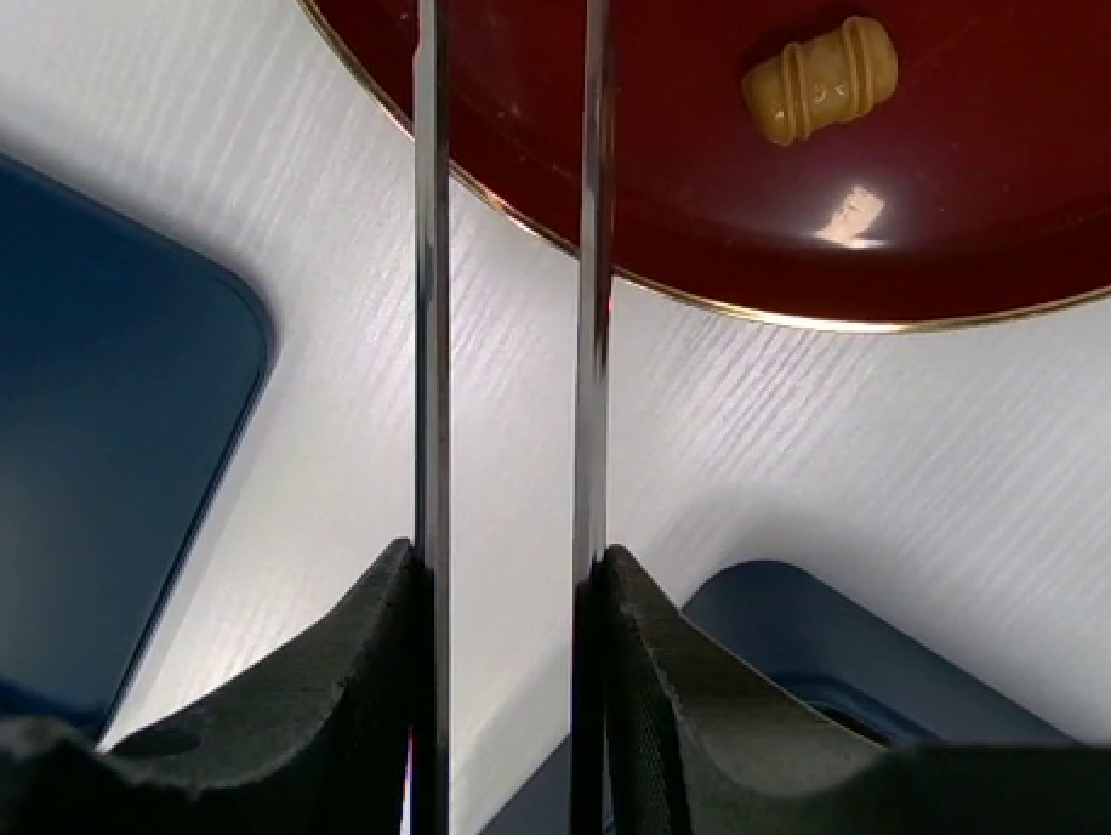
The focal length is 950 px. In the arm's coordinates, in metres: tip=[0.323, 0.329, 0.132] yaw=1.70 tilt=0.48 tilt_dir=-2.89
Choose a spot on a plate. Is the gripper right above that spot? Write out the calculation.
Plate: at (1070, 144)
Where the gripper would land: (544, 344)
Gap right in the picture ≈ 0.123 m
Gap up in the picture ≈ 0.055 m
Picture right, in the arm's axes = (cos(yaw), sin(yaw)) = (cos(1.70), sin(1.70)) = (-0.129, 0.992)
Picture up, in the arm's axes = (-sin(yaw), cos(yaw)) = (-0.992, -0.129)
Move = gap right · picture right + gap up · picture up = 0.123 · (-0.129, 0.992) + 0.055 · (-0.992, -0.129) = (-0.070, 0.115) m
Target = tip + move = (0.323, 0.329) + (-0.070, 0.115) = (0.253, 0.444) m
Distance to move = √((-0.070)² + 0.115²) = 0.135 m
Lined up (within 0.02 m)? 0.135 ≥ 0.02, so no
